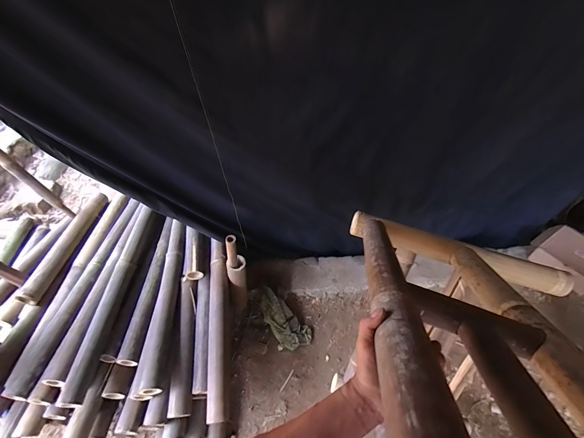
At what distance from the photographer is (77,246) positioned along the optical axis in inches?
52.22

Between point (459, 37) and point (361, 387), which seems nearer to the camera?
point (361, 387)

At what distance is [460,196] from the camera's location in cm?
134.4

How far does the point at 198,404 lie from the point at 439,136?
129.6 centimetres

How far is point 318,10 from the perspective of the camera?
0.796m

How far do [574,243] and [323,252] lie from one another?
120.3cm

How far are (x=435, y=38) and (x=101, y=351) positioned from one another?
4.724 ft

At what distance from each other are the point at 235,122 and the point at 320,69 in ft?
1.002

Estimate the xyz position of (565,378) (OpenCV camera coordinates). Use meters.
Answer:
(0.376, 0.219, 0.396)

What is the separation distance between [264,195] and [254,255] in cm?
35.9

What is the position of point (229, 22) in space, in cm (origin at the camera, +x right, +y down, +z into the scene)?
(-15.7, -49.4, 72.4)

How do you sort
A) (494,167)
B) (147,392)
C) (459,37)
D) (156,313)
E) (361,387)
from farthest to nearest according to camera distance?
(494,167) → (156,313) → (147,392) → (459,37) → (361,387)

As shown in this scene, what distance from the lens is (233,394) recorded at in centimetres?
121.8

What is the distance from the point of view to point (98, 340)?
3.324 ft

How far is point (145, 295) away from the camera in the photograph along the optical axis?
1.177m

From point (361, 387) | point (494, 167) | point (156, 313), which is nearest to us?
point (361, 387)

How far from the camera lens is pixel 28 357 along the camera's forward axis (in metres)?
1.008

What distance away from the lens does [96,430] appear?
103.9cm

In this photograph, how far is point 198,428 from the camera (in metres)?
1.046

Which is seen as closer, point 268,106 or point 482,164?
point 268,106

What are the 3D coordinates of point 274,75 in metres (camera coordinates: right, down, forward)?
(-0.052, -0.433, 0.867)

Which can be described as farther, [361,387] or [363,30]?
[363,30]

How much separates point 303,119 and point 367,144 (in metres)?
0.246
